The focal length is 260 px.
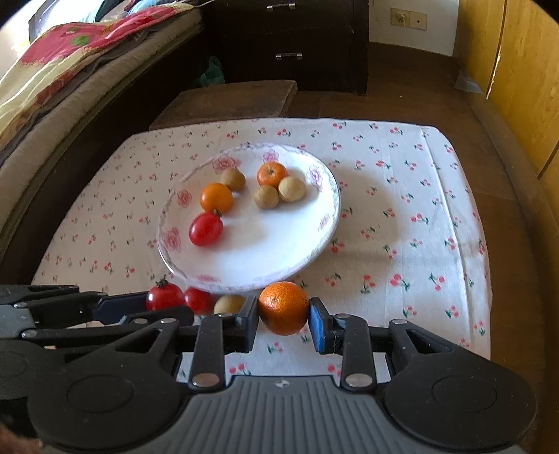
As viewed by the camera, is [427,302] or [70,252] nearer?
[427,302]

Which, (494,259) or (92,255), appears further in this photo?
(494,259)

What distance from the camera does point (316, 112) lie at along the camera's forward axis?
0.796m

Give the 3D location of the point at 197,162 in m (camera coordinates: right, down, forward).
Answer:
(-0.124, -0.118, 0.358)

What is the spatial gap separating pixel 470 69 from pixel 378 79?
43.3cm

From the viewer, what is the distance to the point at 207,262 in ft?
0.815

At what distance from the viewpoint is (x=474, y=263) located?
20.5cm

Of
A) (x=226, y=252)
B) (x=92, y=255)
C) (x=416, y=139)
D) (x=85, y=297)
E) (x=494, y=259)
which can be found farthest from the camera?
(x=494, y=259)

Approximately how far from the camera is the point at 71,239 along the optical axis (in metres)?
0.307

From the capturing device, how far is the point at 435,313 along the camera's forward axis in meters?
0.193

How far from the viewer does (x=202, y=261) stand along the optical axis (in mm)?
249

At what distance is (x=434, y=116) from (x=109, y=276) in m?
1.032

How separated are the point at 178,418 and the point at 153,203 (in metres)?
0.332

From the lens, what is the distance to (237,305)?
0.210 m

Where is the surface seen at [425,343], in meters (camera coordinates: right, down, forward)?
(0.048, 0.033, 0.072)

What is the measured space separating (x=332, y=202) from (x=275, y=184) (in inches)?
2.72

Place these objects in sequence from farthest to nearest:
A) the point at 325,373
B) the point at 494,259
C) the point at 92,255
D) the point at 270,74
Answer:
the point at 270,74 > the point at 494,259 > the point at 92,255 > the point at 325,373

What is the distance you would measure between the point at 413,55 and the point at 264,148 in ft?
3.854

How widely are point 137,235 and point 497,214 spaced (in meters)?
0.801

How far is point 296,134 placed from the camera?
0.351m

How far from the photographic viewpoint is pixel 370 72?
93.8cm

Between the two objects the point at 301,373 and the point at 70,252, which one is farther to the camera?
the point at 70,252

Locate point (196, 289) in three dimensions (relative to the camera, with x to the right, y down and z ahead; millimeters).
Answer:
(-75, 41, 219)
